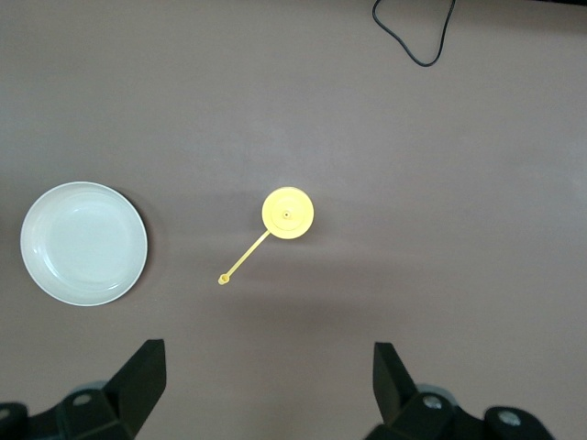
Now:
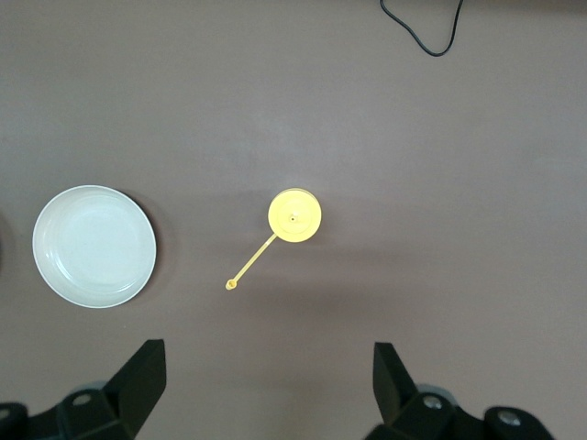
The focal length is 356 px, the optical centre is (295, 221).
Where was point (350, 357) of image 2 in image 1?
[339, 358]
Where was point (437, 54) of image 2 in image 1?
[425, 64]
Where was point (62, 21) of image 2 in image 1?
[61, 20]
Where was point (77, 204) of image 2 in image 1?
[68, 201]
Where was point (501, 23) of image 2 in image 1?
[485, 38]
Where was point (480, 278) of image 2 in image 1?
[465, 281]
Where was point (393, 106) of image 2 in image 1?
[383, 113]
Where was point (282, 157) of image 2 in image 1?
[275, 159]
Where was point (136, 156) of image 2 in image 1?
[130, 154]
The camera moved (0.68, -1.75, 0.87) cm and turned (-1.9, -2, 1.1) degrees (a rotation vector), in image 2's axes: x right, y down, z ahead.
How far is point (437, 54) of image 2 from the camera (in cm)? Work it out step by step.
Same point in image 1: (425, 64)
Lens distortion: small
Without the rotation = (425, 64) rotated by (1.9, 2, -1.1) degrees = (438, 45)
Parallax in y = 45 - 54 = -9 px, too small to triangulate
Estimated depth ≈ 54.5 cm
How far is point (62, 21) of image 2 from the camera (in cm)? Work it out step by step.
Same point in image 1: (61, 20)
Lens distortion: small
Without the rotation = (61, 20) rotated by (1.9, 2, -1.1) degrees = (70, 13)
Parallax in x = 70 - 62 = 8 px, too small to triangulate
Estimated depth ≈ 54.9 cm
